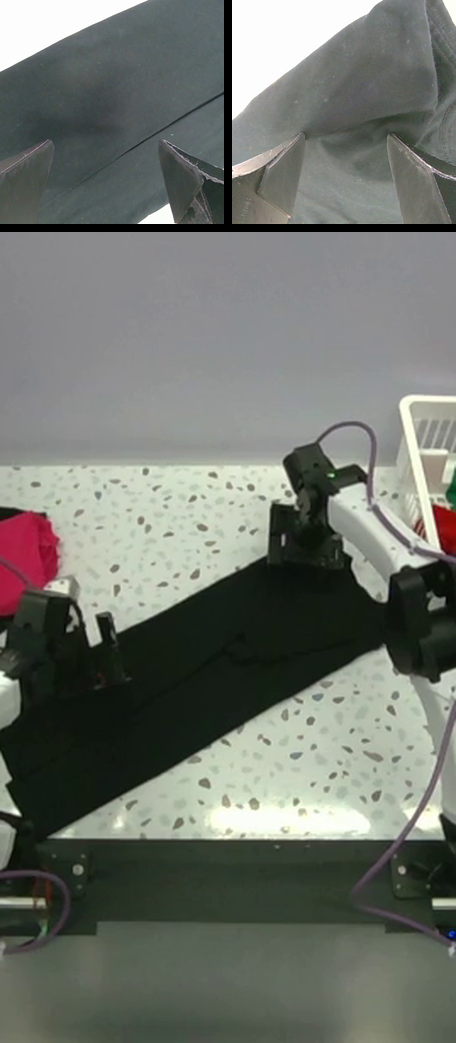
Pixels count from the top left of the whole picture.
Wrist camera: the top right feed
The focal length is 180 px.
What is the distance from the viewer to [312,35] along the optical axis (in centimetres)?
11.9

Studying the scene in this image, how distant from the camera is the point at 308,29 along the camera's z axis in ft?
0.384

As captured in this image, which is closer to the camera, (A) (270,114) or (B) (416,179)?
(B) (416,179)

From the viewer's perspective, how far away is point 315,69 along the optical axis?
0.393 ft

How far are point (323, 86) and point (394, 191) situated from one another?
113 millimetres

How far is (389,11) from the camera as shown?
0.315 feet

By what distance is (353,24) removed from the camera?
10.4 centimetres

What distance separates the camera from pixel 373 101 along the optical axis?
12.0cm

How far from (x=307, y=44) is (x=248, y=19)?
0.137ft

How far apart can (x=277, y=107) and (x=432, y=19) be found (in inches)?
4.44

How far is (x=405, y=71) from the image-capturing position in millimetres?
108

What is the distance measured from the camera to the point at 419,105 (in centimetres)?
11.6

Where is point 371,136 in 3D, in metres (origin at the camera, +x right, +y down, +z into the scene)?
(0.021, 0.019, 0.140)

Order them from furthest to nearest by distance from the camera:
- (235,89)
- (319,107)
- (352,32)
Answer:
(235,89)
(319,107)
(352,32)

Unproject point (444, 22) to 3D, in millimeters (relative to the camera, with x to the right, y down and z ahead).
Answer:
(54, -48, 96)

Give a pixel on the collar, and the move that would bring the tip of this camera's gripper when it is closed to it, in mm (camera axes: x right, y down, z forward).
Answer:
(448, 51), offset (58, -55, -46)

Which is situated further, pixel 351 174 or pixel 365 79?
pixel 351 174
